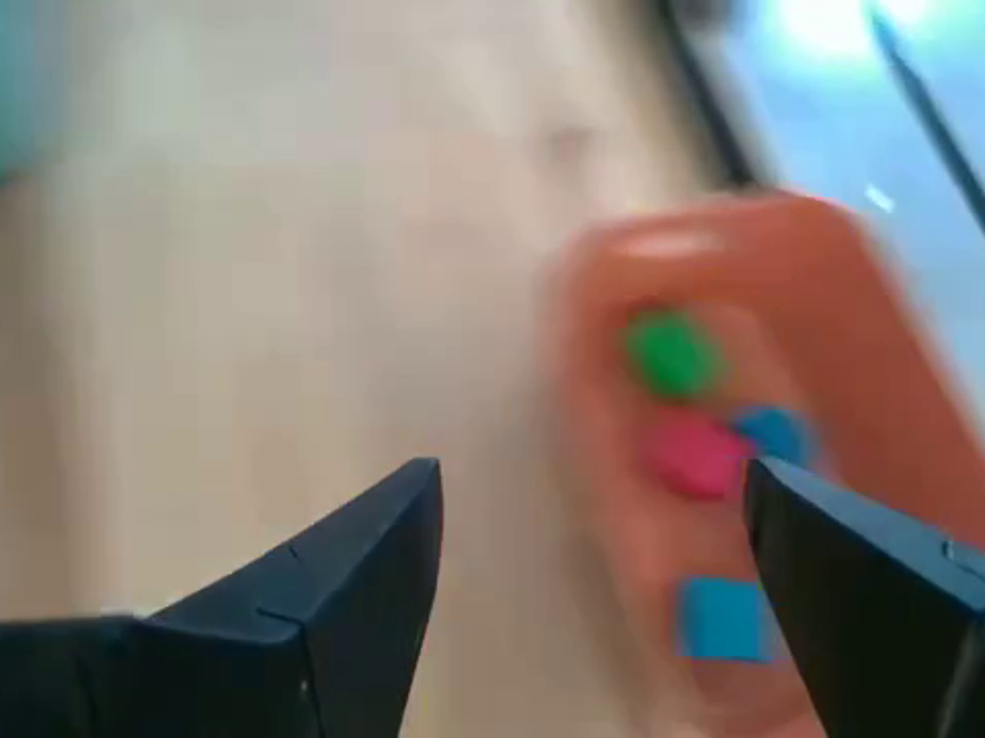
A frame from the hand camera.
Query: I'm wondering whether the green block @ x=672, y=347 is less wide than 60 millimetres. True or false?
Result: true
Query: The blue block @ x=721, y=603 to the green block @ x=672, y=347, how far (mm)?
Result: ~107 millimetres
Query: How far is the blue block @ x=721, y=603 from me, looking through this camera (mm)?
Result: About 258 millimetres.
